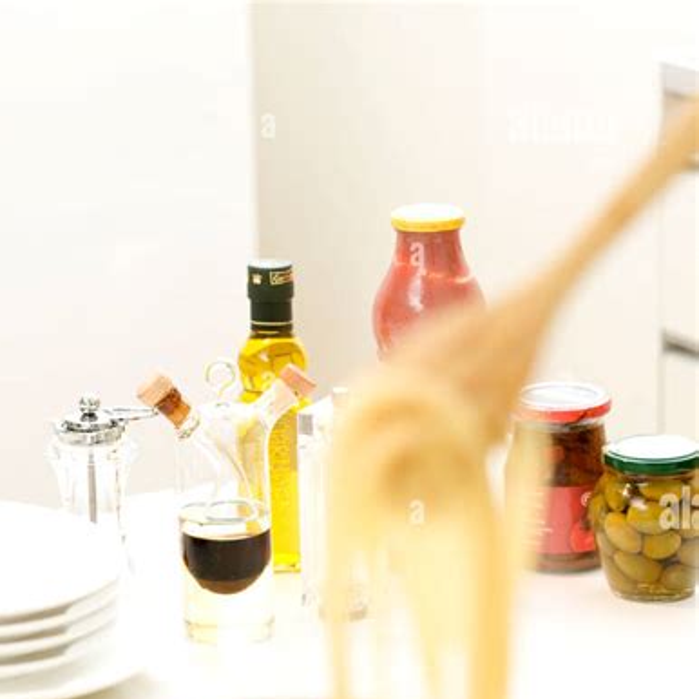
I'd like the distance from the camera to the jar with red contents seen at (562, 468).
about 2.04 m

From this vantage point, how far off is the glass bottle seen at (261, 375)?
about 2.08 m

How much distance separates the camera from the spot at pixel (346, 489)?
about 1.29 m

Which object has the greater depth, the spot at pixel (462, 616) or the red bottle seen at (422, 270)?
the red bottle seen at (422, 270)

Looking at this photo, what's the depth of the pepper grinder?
about 2.08 m

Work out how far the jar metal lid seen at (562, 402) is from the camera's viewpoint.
about 2.05 m

